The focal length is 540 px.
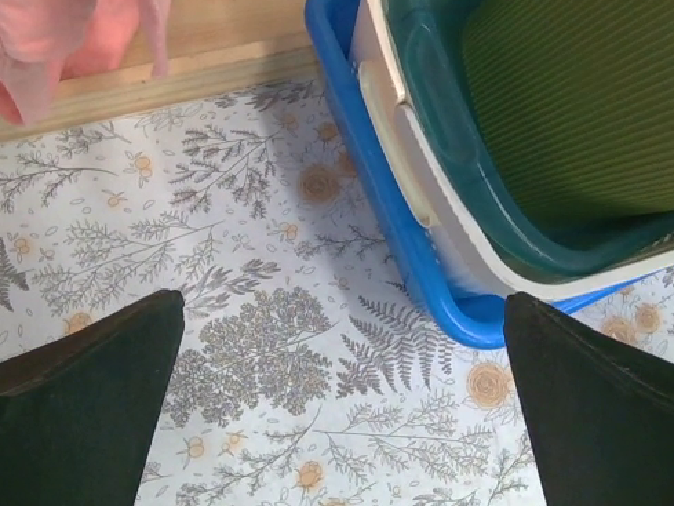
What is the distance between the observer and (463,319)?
0.364m

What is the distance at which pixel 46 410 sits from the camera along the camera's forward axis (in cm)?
8.6

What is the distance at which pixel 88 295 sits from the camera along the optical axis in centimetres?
44.6

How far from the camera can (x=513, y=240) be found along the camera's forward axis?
0.297 m

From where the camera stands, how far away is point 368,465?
45.2cm

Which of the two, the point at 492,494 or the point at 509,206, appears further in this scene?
the point at 492,494

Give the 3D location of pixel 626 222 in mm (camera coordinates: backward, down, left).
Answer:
(-370, -21, -204)

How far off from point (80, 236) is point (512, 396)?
40.3 cm

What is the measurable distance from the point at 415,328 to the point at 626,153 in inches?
9.09

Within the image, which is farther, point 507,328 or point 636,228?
point 636,228

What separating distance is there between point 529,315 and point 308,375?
13.79 inches

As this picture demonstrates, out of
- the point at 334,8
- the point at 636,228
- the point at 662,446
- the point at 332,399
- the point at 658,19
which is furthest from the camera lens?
the point at 332,399

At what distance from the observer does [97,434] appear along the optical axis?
10.3 cm

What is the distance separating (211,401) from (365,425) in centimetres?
13.0

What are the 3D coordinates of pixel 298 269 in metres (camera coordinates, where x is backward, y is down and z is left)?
(-0.480, 0.014, 0.034)

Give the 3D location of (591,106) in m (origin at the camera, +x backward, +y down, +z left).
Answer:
(-0.340, -0.095, -0.166)

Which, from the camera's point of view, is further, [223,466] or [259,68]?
[259,68]

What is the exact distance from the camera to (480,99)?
1.385 ft

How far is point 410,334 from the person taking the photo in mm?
484

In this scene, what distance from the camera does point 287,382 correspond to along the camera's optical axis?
17.97 inches

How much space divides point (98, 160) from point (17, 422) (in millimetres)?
438

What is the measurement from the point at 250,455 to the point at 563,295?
0.280 meters

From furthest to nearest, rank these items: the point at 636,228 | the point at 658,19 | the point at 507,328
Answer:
the point at 636,228 > the point at 658,19 > the point at 507,328
